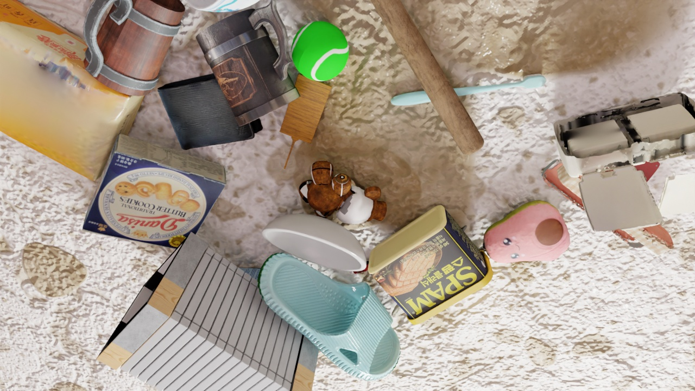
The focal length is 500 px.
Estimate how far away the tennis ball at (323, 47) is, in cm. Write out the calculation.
Edges: (320, 20), (320, 81)
Actual span parallel to the image plane ≈ 6.9 cm
Span in the image = 81 − 20 = 61 px
Depth = focal length × actual span / span in the image = 500 × 6.9 / 61 = 56.6 cm
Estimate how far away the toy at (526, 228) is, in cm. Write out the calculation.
Edges: (483, 237), (570, 237)
Actual span parallel to the image plane ≈ 11.6 cm
Span in the image = 570 − 483 = 87 px
Depth = focal length × actual span / span in the image = 500 × 11.6 / 87 = 66.7 cm
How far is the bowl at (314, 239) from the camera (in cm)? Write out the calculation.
Edges: (265, 226), (366, 261)
Actual span parallel to the image plane ≈ 14.7 cm
Span in the image = √((366 − 265)² + (261 − 226)²) = 107 px
Depth = focal length × actual span / span in the image = 500 × 14.7 / 107 = 68.7 cm
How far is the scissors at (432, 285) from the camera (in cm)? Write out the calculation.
Edges: (394, 300), (474, 244)
Actual span parallel to the image plane ≈ 14.7 cm
Span in the image = √((474 − 394)² + (300 − 244)²) = 98 px
Depth = focal length × actual span / span in the image = 500 × 14.7 / 98 = 75.0 cm
